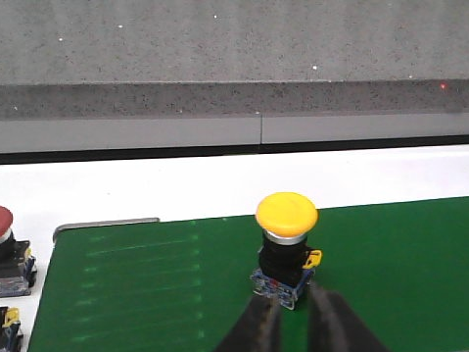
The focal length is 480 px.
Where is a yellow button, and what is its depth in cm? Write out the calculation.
Location: (286, 215)
Endpoints: (256, 214), (317, 214)
Size in the image = 317 - 256 = 61 px
Physical size ≈ 3.7 cm
Distance from the camera = focal length * physical size / size in the image = 480 * 3.7 / 61 = 29.1 cm
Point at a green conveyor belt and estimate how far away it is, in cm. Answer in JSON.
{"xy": [453, 275], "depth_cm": 36.1}
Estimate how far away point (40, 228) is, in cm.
46.7
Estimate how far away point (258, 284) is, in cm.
33.7
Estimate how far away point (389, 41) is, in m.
0.614
